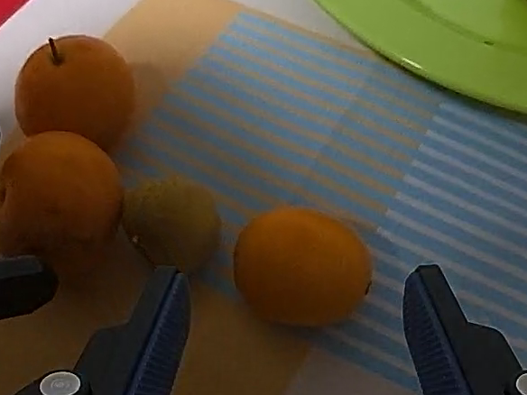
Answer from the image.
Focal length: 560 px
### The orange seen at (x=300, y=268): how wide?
1.4 inches

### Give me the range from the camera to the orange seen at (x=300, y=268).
5.2 inches

